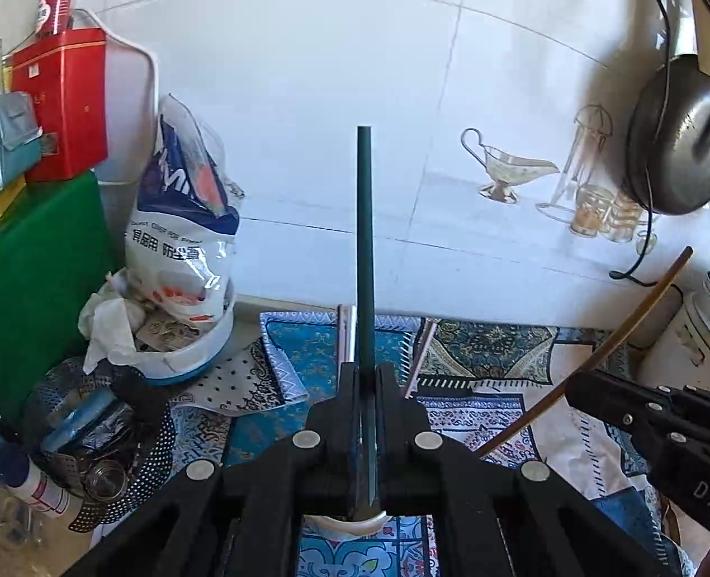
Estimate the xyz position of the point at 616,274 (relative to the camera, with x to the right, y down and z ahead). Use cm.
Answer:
(39.1, -2.1, 40.5)

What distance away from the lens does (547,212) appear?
15.11 inches

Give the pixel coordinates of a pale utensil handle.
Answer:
(346, 334)

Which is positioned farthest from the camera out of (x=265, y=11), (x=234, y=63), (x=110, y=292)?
(x=110, y=292)

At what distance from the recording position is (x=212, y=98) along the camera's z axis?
1.057ft

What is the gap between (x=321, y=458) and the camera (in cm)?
7.6

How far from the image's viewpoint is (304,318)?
482 mm

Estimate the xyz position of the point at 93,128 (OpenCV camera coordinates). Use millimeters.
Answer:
(-336, -201, 307)

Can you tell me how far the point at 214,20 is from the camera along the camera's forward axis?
10.41 inches

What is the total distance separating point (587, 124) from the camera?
12.01 inches

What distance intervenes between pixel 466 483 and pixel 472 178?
0.368 m

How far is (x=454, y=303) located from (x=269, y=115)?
351 millimetres

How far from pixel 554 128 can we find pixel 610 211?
0.153 metres

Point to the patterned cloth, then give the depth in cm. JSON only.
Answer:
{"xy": [479, 419], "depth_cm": 42.4}

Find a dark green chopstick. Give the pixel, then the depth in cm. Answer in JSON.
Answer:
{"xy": [367, 240], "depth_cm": 13.4}

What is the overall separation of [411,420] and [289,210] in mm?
359

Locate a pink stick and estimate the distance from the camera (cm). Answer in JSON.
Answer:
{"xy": [419, 357], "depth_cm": 44.7}

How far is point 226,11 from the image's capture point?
0.850 ft

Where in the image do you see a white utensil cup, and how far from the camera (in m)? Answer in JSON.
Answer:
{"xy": [351, 524], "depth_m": 0.225}

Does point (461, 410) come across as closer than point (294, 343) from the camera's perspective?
Yes

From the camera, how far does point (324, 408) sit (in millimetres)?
94

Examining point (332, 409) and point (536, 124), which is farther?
point (536, 124)
